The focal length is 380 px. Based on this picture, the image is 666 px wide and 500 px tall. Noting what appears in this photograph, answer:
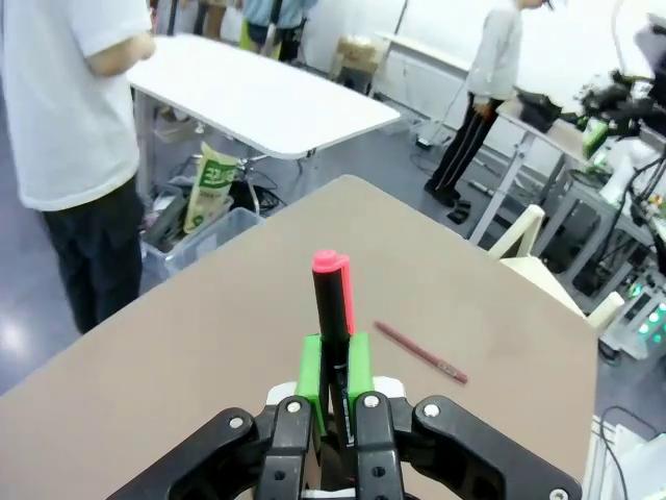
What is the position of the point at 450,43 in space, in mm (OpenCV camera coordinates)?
(1186, -2214, 3350)

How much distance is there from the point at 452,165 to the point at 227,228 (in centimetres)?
160.7

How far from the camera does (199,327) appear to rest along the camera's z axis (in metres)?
0.41

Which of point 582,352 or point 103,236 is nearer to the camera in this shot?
point 582,352

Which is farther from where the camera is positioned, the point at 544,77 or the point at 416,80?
the point at 416,80

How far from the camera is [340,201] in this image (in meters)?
0.68

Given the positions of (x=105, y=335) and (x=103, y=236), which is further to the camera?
(x=103, y=236)

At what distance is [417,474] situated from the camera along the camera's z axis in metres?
0.34

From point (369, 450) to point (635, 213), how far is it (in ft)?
7.79

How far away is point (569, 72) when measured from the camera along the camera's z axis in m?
2.79

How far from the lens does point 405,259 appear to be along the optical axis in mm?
601

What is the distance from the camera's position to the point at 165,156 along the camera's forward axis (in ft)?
7.46

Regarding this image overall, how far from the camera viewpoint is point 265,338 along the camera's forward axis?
1.402 ft

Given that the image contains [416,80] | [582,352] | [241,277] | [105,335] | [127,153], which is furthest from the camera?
[416,80]

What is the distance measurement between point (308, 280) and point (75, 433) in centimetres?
34.9

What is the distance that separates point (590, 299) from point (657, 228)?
62.0 centimetres

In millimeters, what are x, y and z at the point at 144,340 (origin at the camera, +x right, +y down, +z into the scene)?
(-213, 92, 378)

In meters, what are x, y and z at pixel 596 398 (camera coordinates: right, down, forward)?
(1.463, 0.787, 1.653)

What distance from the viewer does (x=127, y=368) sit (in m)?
0.35

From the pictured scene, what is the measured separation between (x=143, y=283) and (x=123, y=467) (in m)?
1.38

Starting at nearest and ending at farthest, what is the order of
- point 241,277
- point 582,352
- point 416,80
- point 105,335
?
point 105,335 → point 241,277 → point 582,352 → point 416,80

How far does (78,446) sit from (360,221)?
533 mm

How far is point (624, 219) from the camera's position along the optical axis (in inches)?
64.44
